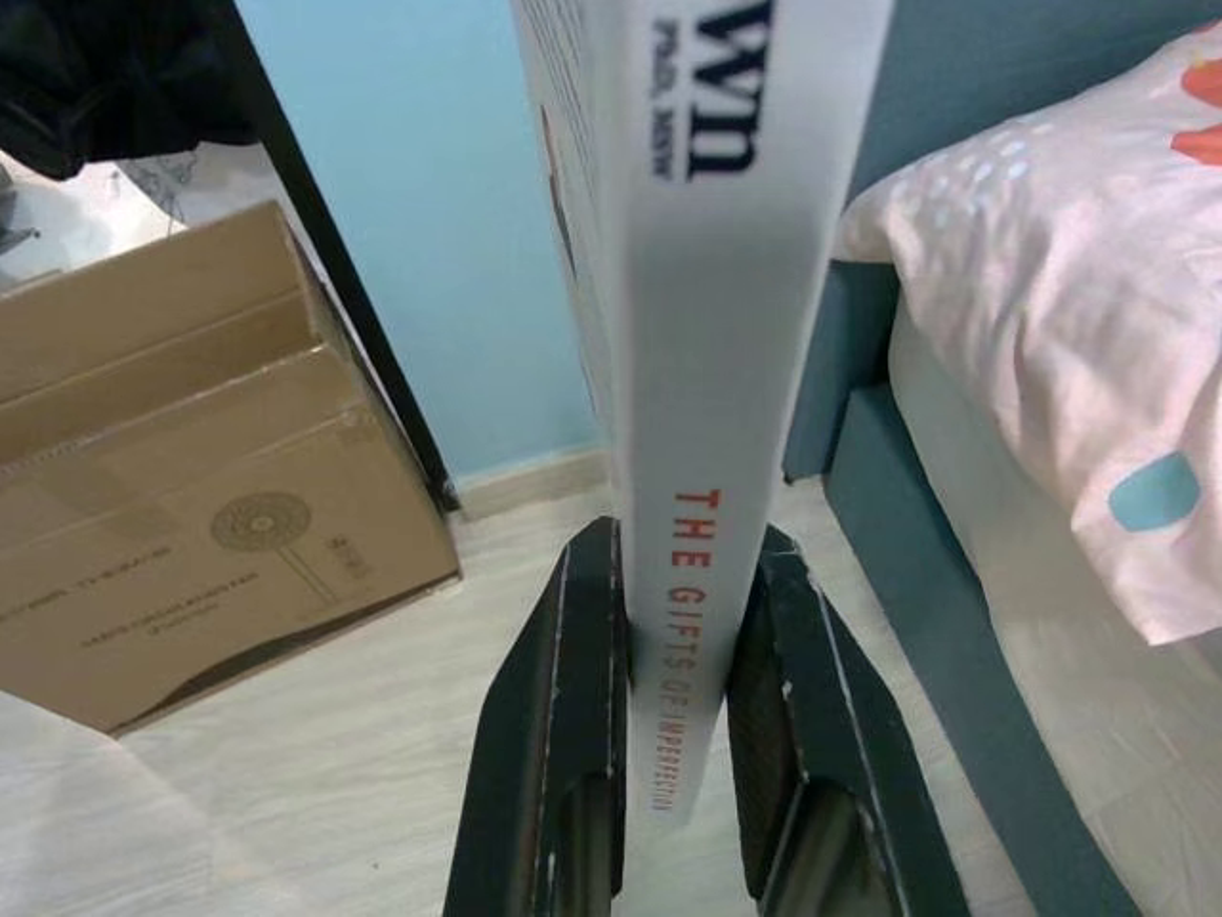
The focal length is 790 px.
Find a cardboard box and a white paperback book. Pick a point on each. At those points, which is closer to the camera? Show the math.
Cardboard box: pixel (214, 501), depth ≈ 66.2 cm
White paperback book: pixel (701, 123), depth ≈ 4.8 cm
Compare the depths: 4.8 < 66.2
Closer: white paperback book
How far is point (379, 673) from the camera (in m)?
0.864
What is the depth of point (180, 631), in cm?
77.0
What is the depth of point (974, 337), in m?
0.511
